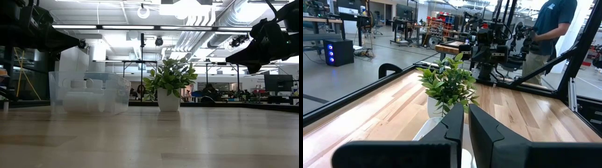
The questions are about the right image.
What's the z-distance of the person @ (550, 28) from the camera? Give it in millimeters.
1362 mm
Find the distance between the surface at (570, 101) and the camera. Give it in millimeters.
635 mm
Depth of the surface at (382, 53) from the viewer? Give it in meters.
3.982 m
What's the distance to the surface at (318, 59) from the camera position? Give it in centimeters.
324.0 cm
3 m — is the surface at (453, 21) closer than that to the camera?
no
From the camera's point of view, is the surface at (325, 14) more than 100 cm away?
yes
